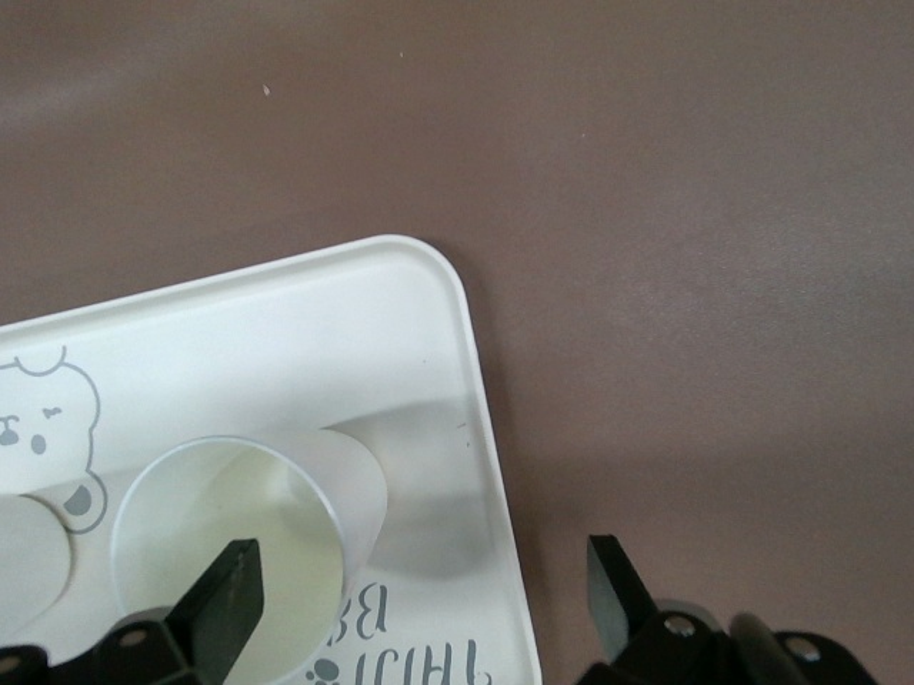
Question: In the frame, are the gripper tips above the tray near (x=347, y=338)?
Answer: no

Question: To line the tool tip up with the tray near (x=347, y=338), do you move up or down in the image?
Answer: up

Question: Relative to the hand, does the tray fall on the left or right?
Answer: left

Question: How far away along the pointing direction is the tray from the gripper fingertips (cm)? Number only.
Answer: 8.8

